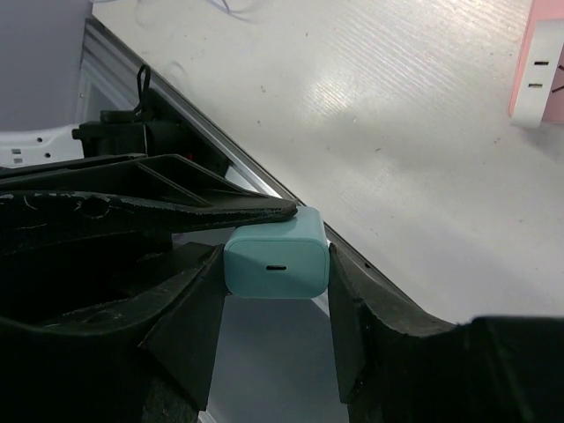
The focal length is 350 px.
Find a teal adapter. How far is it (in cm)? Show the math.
Location: (273, 260)
Endpoints: (224, 252), (328, 252)
Size in pixels = 328 − 224 = 104 px
True size ≈ 4.1 cm
Distance = focal length × true size ÷ size in pixels = 350 × 4.1 ÷ 104 = 13.8 cm
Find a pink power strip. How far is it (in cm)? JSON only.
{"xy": [538, 96], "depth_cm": 21.2}
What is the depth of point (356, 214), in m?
0.40
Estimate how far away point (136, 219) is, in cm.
13.3
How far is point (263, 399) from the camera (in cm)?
58.0
